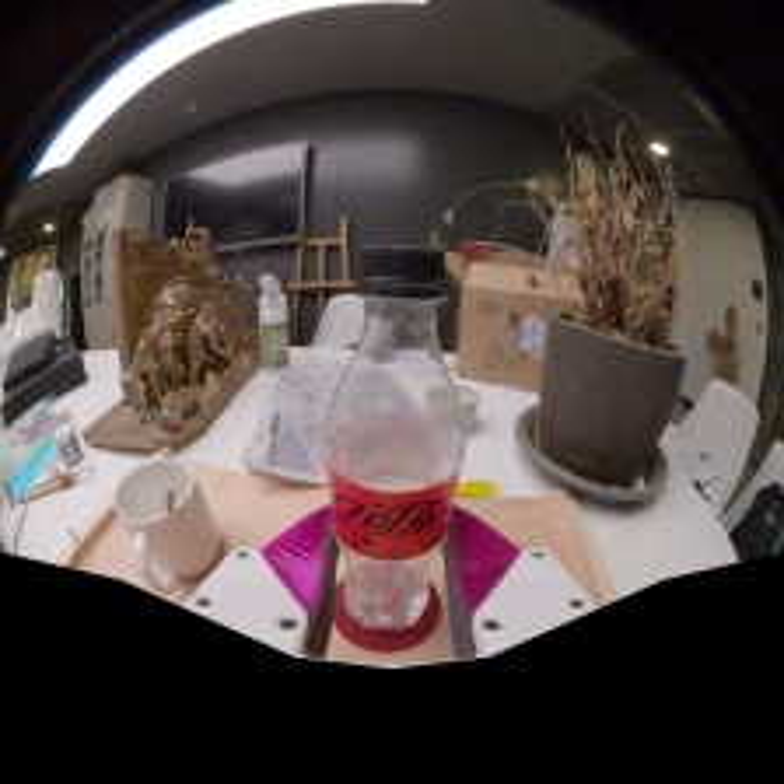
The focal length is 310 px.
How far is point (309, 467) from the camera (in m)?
0.368
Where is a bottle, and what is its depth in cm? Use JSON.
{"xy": [393, 456], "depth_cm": 9.3}
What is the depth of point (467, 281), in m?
0.627
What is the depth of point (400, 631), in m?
0.177
